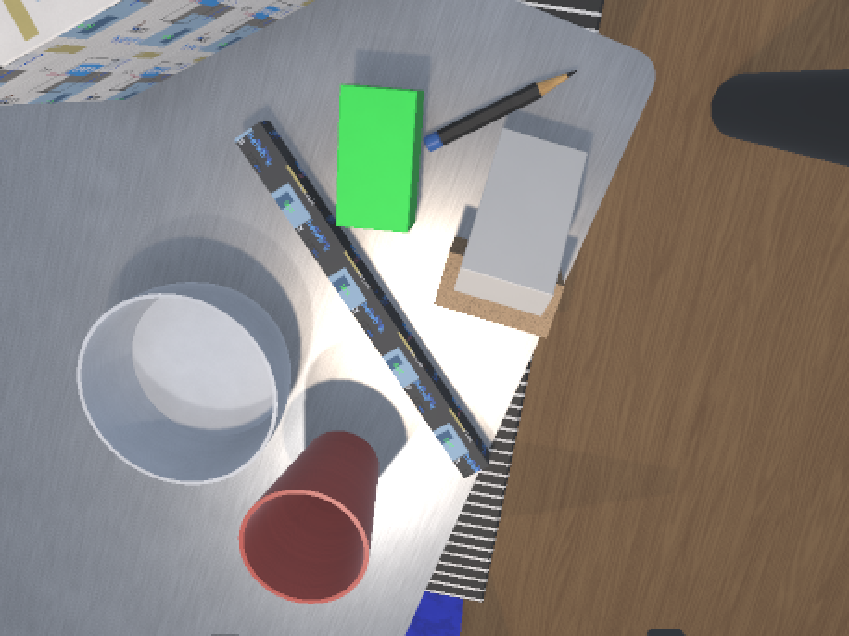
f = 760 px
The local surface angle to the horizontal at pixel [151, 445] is 85°.
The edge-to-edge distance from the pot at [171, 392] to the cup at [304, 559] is 2 cm.
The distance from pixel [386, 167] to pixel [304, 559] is 26 cm.
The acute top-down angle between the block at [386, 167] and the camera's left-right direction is 86°.
